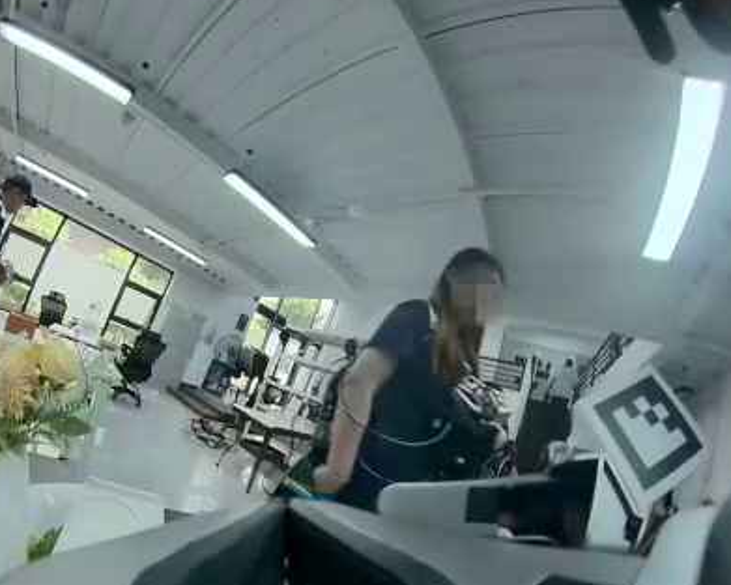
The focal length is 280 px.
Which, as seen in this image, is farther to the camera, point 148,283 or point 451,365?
point 148,283

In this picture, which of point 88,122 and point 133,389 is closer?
point 88,122

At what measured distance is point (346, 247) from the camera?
364.5 cm

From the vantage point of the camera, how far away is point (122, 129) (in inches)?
84.71

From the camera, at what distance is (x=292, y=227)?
2804 millimetres

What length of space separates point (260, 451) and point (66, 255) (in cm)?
456.9

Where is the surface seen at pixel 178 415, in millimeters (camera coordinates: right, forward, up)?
(-2572, 3075, -1684)

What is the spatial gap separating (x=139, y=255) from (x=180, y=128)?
9.675 ft

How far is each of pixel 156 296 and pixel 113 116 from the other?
116.90 inches

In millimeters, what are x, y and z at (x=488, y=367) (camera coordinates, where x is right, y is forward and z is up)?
(3565, 7933, -1967)

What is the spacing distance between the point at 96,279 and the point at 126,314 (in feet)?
2.747

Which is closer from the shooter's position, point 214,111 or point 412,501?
point 412,501

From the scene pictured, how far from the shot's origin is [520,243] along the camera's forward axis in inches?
107.45

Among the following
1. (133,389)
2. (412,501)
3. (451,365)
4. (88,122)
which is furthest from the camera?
(133,389)

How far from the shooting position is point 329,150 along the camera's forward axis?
2.334 meters

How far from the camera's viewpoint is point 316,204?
3019mm

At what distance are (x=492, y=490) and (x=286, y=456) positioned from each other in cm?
288.5

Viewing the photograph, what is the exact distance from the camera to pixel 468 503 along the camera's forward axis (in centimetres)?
12.8

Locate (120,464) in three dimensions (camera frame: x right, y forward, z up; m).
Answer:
(-1.790, 1.306, -1.251)

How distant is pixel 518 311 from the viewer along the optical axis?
325.8 centimetres

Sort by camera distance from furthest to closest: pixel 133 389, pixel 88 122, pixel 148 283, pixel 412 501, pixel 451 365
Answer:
1. pixel 148 283
2. pixel 133 389
3. pixel 88 122
4. pixel 451 365
5. pixel 412 501

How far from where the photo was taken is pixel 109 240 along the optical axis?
11.607 feet

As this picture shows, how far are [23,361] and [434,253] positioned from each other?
3.352 m
